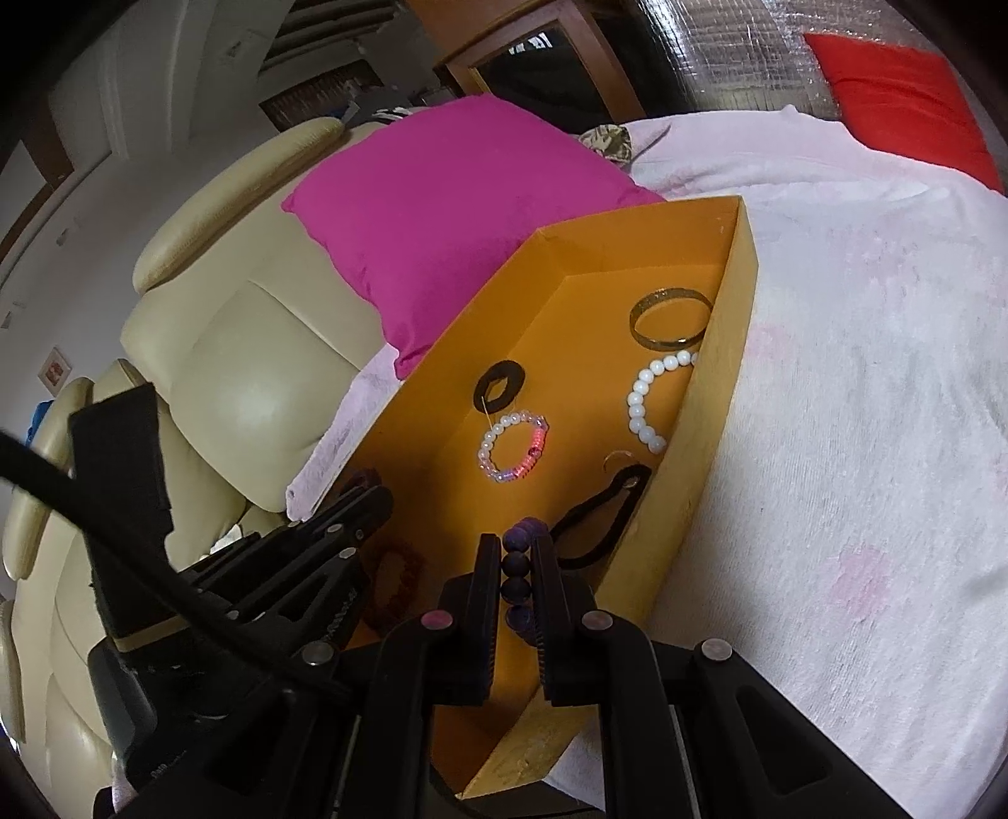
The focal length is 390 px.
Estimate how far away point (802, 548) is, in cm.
12.5
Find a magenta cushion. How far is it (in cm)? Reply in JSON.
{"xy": [418, 211], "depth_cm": 35.8}
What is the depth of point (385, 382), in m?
0.429
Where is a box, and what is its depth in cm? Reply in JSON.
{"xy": [554, 311], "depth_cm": 33.2}
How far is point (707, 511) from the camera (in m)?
0.161
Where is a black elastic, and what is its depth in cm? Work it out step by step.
Position in the image: (509, 371)
Opposite edges: (477, 410), (518, 365)
Apparent size = sqrt((518 - 477)^2 + (410 - 365)^2) = 61 px
Actual size ≈ 4.6 cm
Distance from the camera = focal length * actual size / apparent size = 390 * 4.6 / 61 = 29.4 cm
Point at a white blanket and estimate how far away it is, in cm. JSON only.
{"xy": [792, 564], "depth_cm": 12.4}
